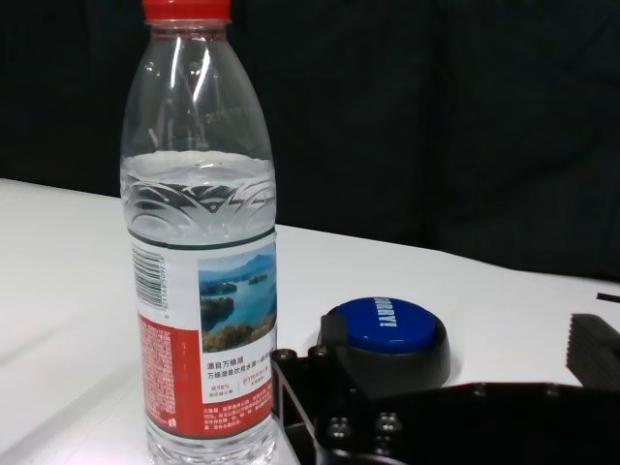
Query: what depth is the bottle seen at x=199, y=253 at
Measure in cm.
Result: About 22.6 cm.
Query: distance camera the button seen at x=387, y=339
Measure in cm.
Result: About 34.7 cm.
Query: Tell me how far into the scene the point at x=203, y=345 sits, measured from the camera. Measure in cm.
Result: About 24.1 cm.
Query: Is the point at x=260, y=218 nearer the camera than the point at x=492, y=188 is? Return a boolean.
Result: True
